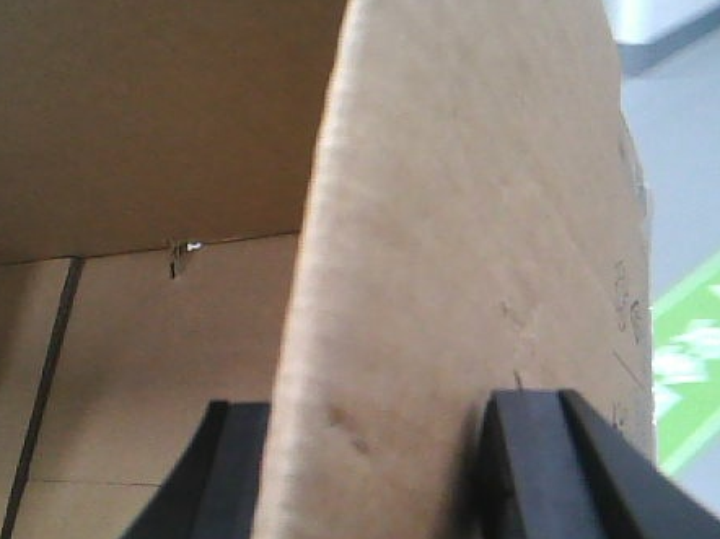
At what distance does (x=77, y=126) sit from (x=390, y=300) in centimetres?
24.9

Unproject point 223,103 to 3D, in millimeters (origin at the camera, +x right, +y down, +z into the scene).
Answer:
(-48, -58, 282)

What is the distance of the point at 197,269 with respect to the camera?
388 millimetres

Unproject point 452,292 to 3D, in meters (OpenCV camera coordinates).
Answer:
(0.012, 0.003, 0.106)

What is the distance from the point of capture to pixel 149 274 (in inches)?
15.72

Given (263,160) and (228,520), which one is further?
(263,160)

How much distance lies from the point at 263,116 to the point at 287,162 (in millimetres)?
31

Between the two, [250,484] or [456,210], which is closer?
[250,484]

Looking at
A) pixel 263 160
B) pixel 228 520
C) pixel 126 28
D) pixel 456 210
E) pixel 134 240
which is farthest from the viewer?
pixel 134 240

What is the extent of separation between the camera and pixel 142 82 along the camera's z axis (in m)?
0.27

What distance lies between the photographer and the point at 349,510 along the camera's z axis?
8.1 cm

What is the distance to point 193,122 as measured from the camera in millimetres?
294

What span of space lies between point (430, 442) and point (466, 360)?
1.5cm

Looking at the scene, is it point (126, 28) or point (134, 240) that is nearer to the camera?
point (126, 28)

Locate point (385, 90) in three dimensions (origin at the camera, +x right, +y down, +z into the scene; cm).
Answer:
(0.3, -2.1, 9.5)

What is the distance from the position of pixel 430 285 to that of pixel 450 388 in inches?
0.52

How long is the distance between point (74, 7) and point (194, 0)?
38 millimetres

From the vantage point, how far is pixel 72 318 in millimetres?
412

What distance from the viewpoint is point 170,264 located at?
0.39m

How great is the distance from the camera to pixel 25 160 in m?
0.34

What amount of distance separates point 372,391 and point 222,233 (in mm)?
294

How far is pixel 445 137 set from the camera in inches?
4.27

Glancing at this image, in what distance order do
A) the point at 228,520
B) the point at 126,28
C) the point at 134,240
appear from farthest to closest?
the point at 134,240 → the point at 126,28 → the point at 228,520
